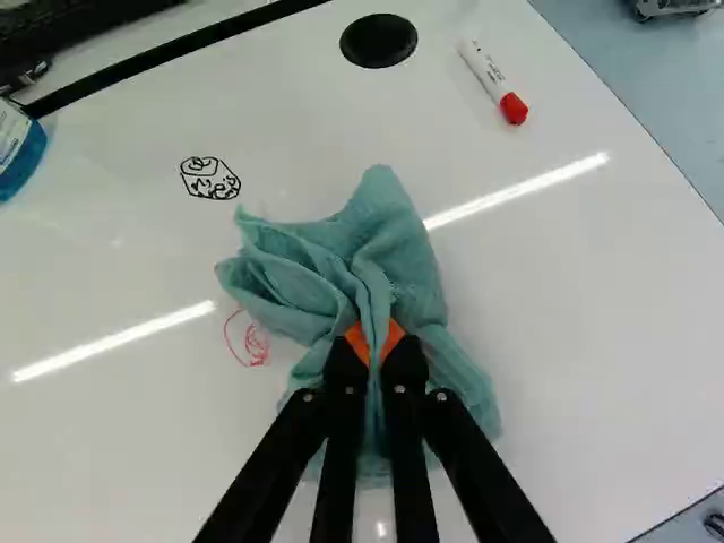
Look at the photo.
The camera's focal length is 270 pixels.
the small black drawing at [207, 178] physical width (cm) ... 6.0
